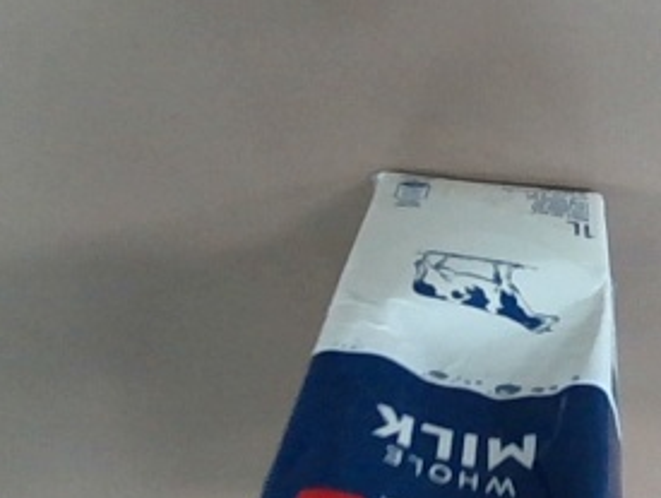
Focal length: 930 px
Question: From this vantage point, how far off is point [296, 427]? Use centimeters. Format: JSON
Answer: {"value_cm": 20.2}

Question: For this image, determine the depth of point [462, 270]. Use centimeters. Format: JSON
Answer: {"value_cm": 25.5}

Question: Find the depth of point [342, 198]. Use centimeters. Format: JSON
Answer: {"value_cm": 31.4}

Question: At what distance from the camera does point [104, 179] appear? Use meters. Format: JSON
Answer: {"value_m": 0.326}

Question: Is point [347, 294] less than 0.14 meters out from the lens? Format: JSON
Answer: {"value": false}

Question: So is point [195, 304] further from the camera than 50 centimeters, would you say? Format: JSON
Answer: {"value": false}

